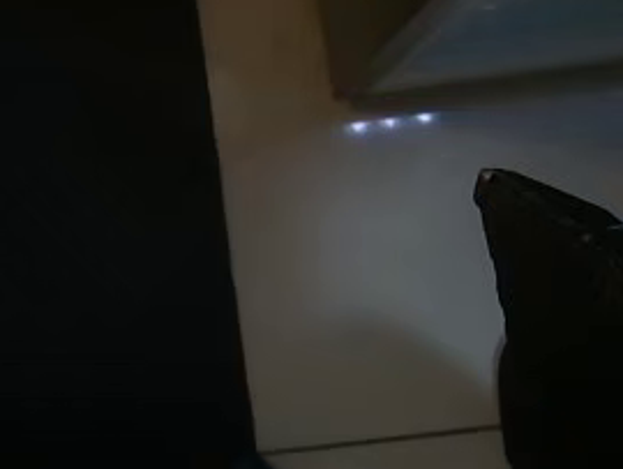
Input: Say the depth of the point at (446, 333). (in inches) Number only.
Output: 27.2
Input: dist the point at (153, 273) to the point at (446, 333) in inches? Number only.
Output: 8.2
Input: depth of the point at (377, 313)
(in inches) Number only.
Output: 26.9
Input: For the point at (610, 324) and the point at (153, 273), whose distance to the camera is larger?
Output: point at (153, 273)
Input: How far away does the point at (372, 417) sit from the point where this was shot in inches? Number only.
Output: 26.6
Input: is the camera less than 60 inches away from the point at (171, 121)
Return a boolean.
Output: true
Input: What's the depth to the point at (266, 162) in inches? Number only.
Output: 26.8
